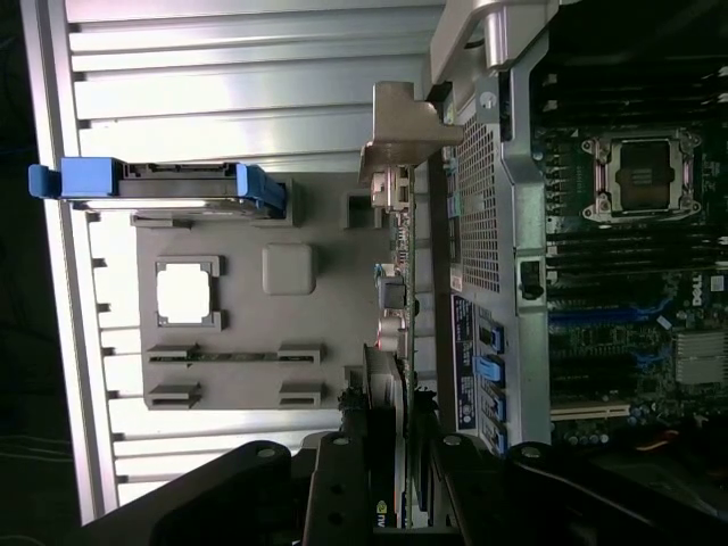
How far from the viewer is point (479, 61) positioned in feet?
1.017

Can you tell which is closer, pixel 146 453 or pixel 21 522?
pixel 146 453

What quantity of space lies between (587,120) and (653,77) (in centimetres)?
6.4

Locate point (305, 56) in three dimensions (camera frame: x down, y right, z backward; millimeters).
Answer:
(-189, -49, -379)

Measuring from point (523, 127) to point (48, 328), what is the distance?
1.382m

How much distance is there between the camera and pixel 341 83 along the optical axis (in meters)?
0.381

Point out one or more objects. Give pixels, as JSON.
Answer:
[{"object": "gpu", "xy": [400, 291]}]

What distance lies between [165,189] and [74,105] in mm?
229

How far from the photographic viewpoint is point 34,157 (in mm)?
1191

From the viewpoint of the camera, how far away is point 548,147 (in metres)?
0.370

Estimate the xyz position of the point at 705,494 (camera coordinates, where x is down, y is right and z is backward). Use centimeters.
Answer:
(15.5, 24.6, -31.9)

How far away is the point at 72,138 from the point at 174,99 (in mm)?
96

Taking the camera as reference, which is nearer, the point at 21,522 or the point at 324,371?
the point at 324,371

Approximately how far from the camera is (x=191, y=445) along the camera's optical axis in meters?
0.408

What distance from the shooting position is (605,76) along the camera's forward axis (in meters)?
0.364

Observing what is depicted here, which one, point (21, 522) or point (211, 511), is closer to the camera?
point (211, 511)

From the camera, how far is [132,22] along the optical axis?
37.7cm

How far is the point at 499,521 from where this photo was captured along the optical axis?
0.076 meters
